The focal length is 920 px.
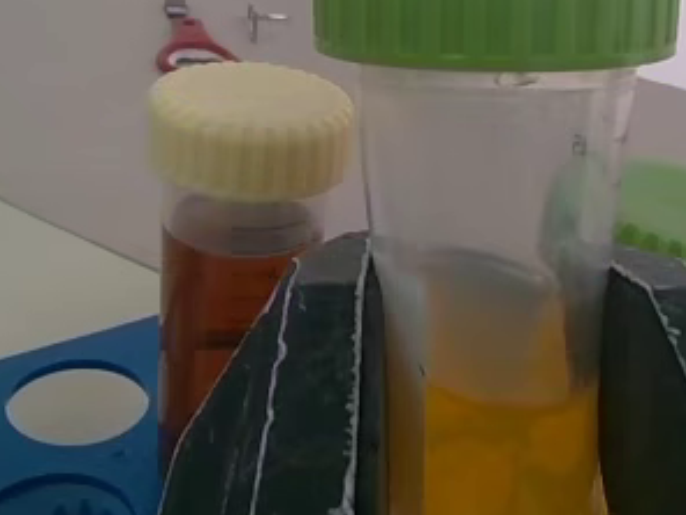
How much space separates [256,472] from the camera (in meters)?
0.062

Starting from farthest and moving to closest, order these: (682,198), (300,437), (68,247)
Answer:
(68,247) → (682,198) → (300,437)

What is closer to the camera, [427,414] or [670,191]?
[427,414]

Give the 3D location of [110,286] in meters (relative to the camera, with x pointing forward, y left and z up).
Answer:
(0.304, 0.075, -0.009)

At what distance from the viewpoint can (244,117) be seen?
0.473 feet

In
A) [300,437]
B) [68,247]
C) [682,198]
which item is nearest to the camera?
[300,437]

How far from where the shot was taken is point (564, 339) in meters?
0.082

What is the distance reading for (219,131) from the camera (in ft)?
0.463

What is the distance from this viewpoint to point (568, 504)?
8.8 centimetres

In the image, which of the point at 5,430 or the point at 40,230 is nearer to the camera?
the point at 5,430

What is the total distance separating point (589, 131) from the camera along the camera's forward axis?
75mm

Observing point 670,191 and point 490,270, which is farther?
point 670,191

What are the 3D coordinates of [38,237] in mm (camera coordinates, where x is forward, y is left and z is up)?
(326, 106, 7)

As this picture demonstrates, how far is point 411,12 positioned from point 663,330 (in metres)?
0.032

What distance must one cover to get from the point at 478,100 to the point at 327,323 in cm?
2.2

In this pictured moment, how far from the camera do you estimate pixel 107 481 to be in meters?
0.157

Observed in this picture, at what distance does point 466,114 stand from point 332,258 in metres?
0.021

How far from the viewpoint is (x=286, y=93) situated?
153 mm

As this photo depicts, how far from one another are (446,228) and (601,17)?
0.022 m

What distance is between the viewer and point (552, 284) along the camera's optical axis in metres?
0.080

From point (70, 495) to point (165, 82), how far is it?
0.069 m

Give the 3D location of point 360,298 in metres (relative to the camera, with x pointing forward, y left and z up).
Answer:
(0.079, -0.002, -0.003)
